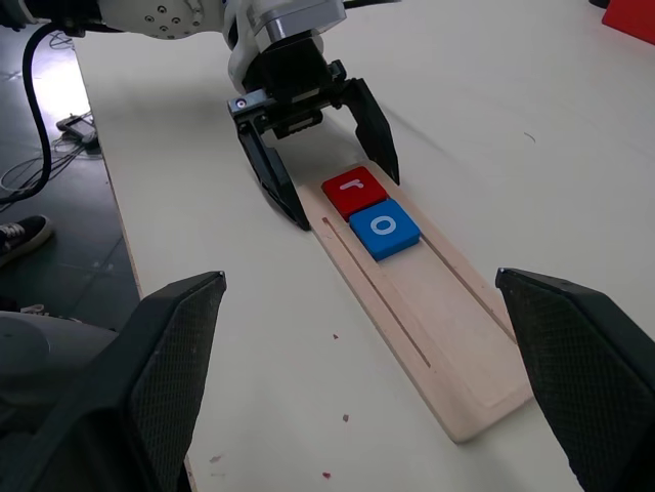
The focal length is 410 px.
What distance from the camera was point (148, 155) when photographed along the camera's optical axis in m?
0.305

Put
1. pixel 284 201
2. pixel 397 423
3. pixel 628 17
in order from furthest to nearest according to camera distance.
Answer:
pixel 628 17 > pixel 284 201 > pixel 397 423

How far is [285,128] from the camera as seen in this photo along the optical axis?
0.281m

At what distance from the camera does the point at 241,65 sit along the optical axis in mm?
253

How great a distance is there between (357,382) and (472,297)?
0.268ft

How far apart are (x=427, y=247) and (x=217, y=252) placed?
0.417 feet

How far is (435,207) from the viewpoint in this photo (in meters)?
0.270

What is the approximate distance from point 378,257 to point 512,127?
19.8 cm

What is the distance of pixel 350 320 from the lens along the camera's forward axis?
0.712ft

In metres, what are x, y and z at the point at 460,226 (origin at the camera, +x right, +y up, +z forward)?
(0.089, 0.013, 0.260)

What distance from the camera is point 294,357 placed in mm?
202

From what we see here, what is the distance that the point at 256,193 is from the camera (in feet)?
0.929

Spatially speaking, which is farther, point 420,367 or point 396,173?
point 396,173

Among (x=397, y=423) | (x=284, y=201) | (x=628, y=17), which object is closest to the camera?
(x=397, y=423)

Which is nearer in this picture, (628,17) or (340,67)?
(340,67)

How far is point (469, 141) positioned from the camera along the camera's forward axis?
12.76 inches

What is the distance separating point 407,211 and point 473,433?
13.4 centimetres

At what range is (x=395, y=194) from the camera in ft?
0.885

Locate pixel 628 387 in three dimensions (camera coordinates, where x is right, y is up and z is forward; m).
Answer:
(0.046, -0.022, 0.061)

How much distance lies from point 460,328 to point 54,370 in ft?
1.189

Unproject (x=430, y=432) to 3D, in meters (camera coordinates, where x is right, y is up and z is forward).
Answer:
(0.048, -0.083, 0.180)

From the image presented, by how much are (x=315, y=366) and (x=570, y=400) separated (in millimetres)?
137
